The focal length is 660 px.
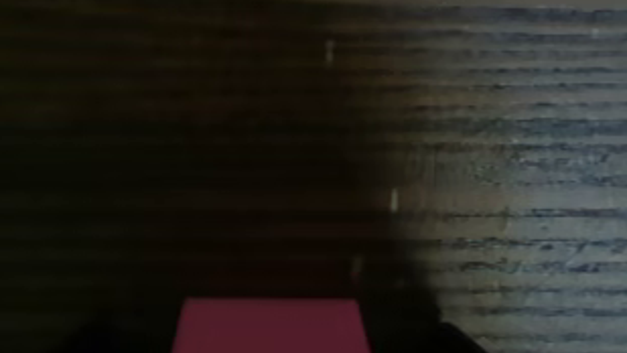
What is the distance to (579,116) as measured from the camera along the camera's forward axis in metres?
0.09

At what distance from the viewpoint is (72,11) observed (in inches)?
3.29

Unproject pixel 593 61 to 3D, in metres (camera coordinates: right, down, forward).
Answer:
(0.037, -0.016, 0.090)

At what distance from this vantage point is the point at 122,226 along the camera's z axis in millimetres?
93

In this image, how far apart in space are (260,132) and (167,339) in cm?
3.5

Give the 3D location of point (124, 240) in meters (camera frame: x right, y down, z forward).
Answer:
(-0.027, 0.009, 0.094)

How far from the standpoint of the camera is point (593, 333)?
0.337 ft

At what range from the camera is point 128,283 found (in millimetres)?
96

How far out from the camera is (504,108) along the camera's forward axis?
9.2cm

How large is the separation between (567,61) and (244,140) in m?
0.04

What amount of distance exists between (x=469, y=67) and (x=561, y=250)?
3.0 cm

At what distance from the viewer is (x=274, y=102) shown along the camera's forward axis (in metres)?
0.09

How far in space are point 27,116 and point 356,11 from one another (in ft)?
0.15

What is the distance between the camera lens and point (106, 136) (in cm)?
8.9

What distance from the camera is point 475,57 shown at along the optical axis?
89 mm

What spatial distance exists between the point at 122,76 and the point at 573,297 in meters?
0.07

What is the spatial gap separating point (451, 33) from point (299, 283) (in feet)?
0.14

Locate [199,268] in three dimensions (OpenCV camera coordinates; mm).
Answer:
(-17, 13, 96)
